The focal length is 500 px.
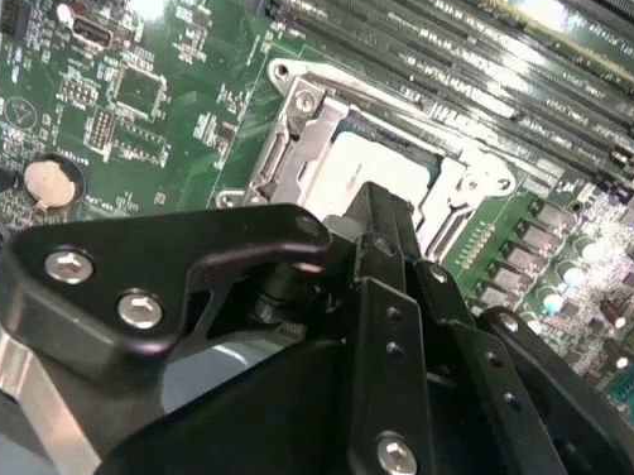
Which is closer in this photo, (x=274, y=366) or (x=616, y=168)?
(x=274, y=366)

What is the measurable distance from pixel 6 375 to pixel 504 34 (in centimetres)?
17.1

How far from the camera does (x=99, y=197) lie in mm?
212

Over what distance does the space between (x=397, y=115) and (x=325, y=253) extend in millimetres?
90

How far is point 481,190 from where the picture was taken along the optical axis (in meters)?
0.192

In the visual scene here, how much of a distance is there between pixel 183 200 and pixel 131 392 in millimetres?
144

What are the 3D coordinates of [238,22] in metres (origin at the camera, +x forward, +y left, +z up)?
(0.178, 0.028, 0.076)

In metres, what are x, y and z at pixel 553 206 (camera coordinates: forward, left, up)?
(0.192, -0.093, 0.012)

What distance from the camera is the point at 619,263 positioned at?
8.04 inches

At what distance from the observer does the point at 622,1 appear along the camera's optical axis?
0.508 ft

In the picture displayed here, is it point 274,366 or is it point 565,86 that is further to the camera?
point 565,86

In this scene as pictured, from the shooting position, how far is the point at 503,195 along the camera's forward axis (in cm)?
19.5

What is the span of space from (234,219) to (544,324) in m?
0.173

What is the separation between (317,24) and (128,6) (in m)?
0.068

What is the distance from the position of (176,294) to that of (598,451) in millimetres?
83

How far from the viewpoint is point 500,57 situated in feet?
0.567

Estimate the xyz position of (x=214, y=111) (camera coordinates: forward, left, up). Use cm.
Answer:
(19.3, 3.9, 4.8)

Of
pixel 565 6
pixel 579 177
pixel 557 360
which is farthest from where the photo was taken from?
pixel 579 177

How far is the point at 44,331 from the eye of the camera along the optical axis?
70mm

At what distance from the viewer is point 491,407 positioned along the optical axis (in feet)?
0.266

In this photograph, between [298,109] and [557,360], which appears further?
[298,109]

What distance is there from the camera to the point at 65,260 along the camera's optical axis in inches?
2.93

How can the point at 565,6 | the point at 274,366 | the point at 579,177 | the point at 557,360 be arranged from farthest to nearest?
the point at 579,177 → the point at 565,6 → the point at 557,360 → the point at 274,366
